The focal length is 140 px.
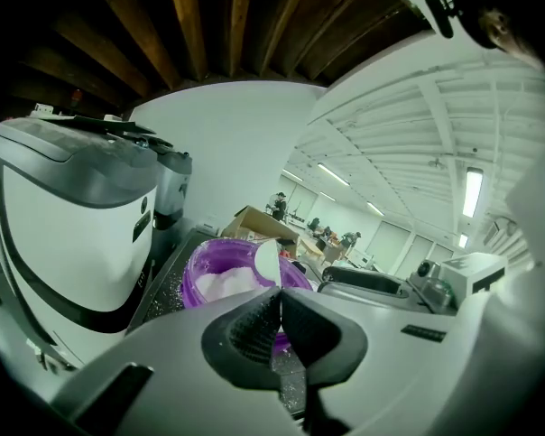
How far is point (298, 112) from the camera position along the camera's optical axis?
1253 mm

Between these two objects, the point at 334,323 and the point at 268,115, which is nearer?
the point at 334,323

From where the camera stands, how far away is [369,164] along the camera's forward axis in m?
2.35

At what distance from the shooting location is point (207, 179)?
122.9 centimetres

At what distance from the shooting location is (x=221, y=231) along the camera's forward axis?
121.9cm

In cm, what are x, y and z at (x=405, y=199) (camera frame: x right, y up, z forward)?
(336.7, 49.7, 260.2)

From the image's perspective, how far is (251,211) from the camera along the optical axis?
100.6 centimetres

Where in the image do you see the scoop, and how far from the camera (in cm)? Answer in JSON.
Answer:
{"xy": [266, 261], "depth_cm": 14.1}

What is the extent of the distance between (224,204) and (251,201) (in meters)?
0.29

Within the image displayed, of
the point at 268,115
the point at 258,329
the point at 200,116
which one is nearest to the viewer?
the point at 258,329

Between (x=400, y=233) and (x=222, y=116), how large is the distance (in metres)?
6.19

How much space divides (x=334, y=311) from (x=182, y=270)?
0.36 m

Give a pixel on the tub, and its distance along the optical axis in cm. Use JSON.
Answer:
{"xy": [208, 267], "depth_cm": 19.8}

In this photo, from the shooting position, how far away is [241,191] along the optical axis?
1.39 m

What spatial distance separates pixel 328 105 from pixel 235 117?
3.685 ft

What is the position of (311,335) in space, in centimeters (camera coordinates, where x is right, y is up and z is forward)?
(2.3, -7.1, 6.5)

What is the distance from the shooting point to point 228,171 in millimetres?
1270

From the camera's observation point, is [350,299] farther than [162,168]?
No

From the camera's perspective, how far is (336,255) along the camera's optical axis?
12.023 ft
